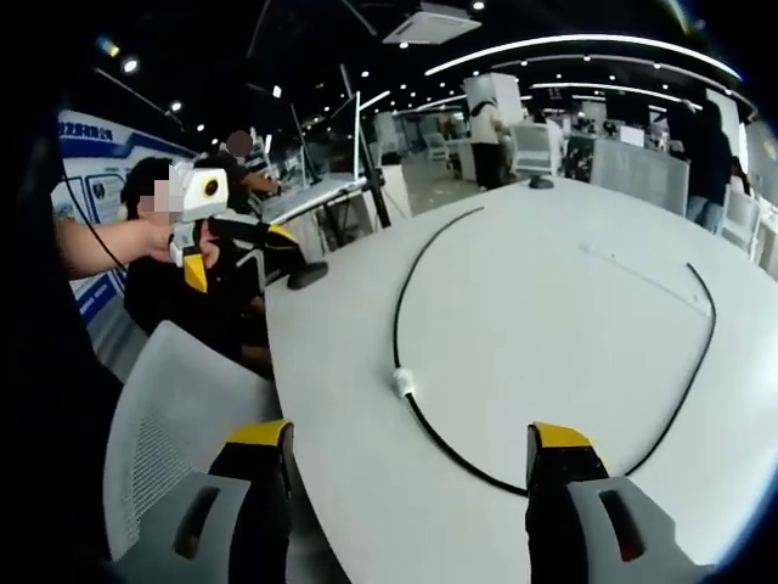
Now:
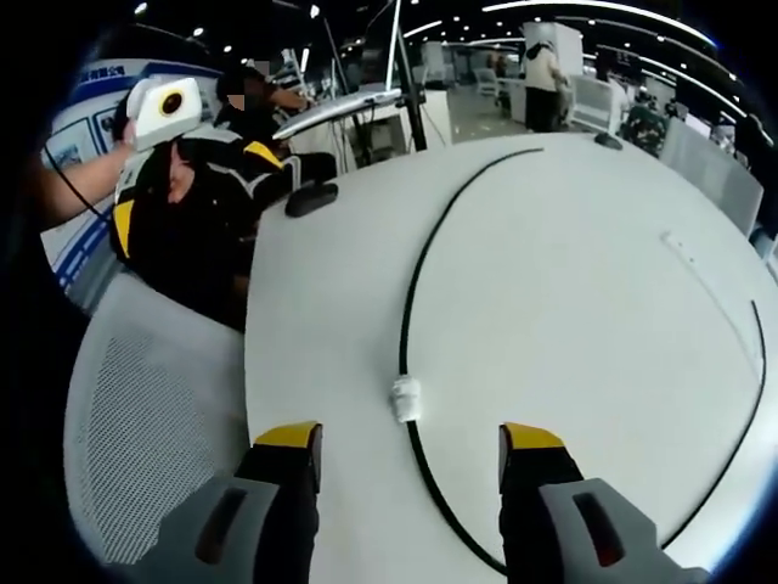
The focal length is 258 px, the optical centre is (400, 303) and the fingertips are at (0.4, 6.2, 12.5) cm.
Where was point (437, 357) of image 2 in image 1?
[424, 358]
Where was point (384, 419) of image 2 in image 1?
[388, 399]
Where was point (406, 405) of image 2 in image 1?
[403, 383]
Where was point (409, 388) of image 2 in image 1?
[403, 374]
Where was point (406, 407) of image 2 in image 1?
[403, 384]
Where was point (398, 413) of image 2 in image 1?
[398, 389]
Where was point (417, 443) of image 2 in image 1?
[415, 406]
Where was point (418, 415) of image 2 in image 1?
[413, 390]
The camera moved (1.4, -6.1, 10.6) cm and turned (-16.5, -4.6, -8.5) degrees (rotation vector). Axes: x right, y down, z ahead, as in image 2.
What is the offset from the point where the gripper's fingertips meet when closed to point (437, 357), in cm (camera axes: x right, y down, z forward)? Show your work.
Same point in image 1: (424, 358)
Lens distortion: small
Without the rotation = (424, 358) rotated by (16.5, 4.6, 8.5) degrees = (442, 288)
Disparity in y = 288 - 357 = -69 px
Pixels from centre = 288 - 303 = -15 px
Depth = (focal length * move down - pixels from centre * move ahead) / disparity = (258 * (-6.1) - (-15) * 10.6) / (-69) = (-1573.8 - (-159)) / (-69) = -1414.8 / (-69) = 20.5 cm
Right of the camera = (x - centre x) * depth / focal length = (437 - 400) * 20.5 / 258 = 2.9 cm
Down from the camera = (y - centre y) * depth / focal length = (357 - 303) * 20.5 / 258 = 4.3 cm
From the fingertips = (right, down, depth) - fingertips = (2.9, 4.3, 20.5) - (0.4, 6.2, 12.5) = (2.5, -1.9, 8.0) cm
Would closing now pinch that exact spot? no
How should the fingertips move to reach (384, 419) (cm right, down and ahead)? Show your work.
Same point in image 1: (388, 399)
Lens distortion: small
Without the rotation = (388, 399) rotated by (16.5, 4.6, 8.5) degrees = (401, 320)
Disparity in y = 320 - 419 = -99 px
Pixels from centre = 320 - 303 = 17 px
Depth = (focal length * move down - pixels from centre * move ahead) / disparity = (258 * (-6.1) - 17 * 10.6) / (-99) = (-1573.8 - 180.2) / (-99) = -1754 / (-99) = 17.7 cm
Right of the camera: about -1.2 cm
Down from the camera: about 8.6 cm
From the fingertips = (right, down, depth) - fingertips = (-1.2, 8.6, 17.7) - (0.4, 6.2, 12.5) = (-1.6, 2.4, 5.2) cm
Would closing now pinch that exact spot? no
